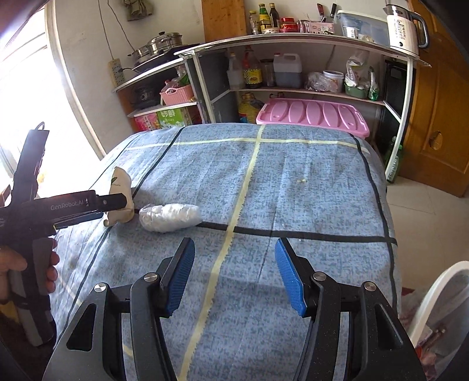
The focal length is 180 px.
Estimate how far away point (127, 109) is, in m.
1.077
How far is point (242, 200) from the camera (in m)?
0.196
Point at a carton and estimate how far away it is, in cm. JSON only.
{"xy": [120, 187], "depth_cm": 20.4}
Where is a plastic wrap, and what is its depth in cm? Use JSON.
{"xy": [170, 217], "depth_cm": 17.3}
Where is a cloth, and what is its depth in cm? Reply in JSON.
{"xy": [307, 181], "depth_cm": 19.4}
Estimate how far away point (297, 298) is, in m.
0.069
